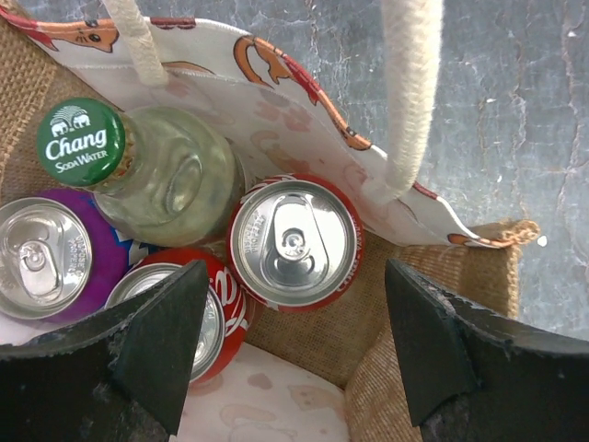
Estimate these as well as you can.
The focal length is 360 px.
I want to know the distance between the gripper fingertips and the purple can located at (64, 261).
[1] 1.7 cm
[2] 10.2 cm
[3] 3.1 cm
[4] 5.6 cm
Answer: [2]
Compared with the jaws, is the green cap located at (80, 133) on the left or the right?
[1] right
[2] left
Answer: [2]
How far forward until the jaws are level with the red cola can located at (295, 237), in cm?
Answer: 1.2 cm
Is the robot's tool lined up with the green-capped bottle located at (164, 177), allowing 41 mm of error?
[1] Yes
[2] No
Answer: [2]
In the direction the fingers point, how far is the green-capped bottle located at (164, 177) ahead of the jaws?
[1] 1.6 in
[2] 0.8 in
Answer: [2]
